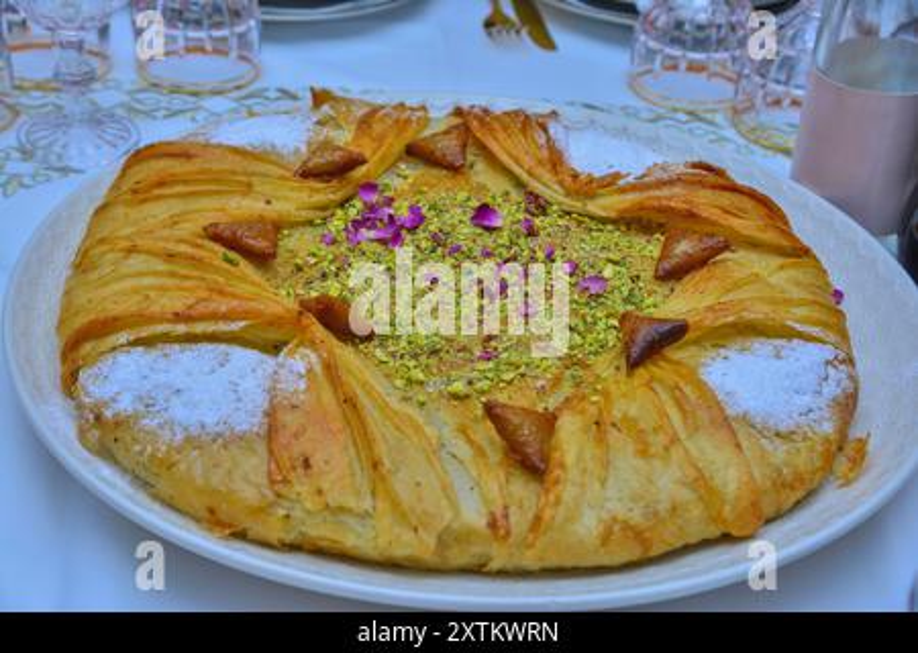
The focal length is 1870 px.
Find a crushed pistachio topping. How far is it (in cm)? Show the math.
Position in the image: (478, 241)
Endpoints: (278, 262), (666, 294)
Apparent size = √((666 − 278)² + (294 − 262)²) = 389 px
Real size ≈ 19.0 cm
Distance = focal length × real size / apparent size = 1870 × 19.0 / 389 = 91.3 cm
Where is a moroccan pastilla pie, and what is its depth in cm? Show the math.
Position in the image: (464, 403)
Endpoints: (66, 311), (855, 378)
Apparent size = √((855 − 66)² + (378 − 311)²) = 792 px
Real size ≈ 35.0 cm
Distance = focal length × real size / apparent size = 1870 × 35.0 / 792 = 82.6 cm
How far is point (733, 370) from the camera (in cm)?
82.8
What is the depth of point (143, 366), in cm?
81.1
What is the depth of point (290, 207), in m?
0.931
